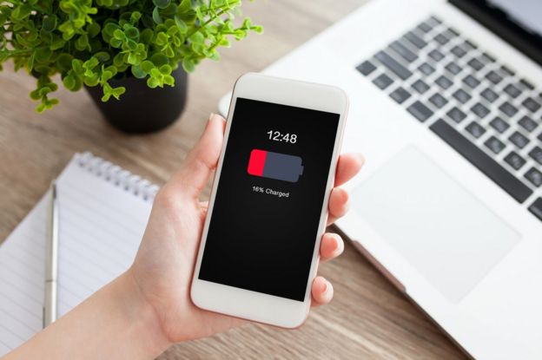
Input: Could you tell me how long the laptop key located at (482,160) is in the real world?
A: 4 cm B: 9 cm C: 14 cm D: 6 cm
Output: B: 9 cm
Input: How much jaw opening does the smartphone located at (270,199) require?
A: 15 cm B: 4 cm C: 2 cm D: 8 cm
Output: D: 8 cm
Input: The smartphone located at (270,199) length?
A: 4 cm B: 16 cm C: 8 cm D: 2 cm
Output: B: 16 cm
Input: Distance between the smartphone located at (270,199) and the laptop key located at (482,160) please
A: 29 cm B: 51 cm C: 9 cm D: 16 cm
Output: D: 16 cm
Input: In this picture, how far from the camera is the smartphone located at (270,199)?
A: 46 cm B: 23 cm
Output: A: 46 cm
